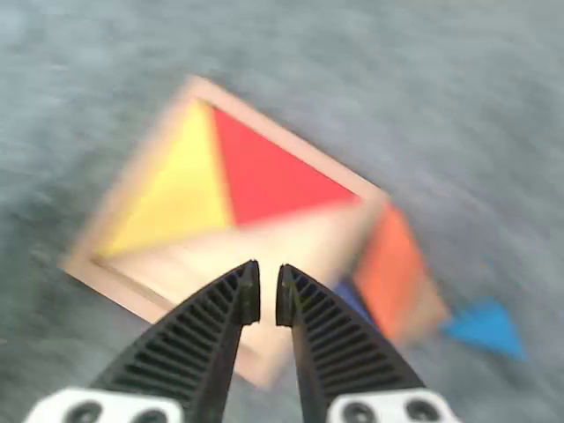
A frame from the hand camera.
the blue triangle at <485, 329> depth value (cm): 22
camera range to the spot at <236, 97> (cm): 22
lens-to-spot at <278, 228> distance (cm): 22
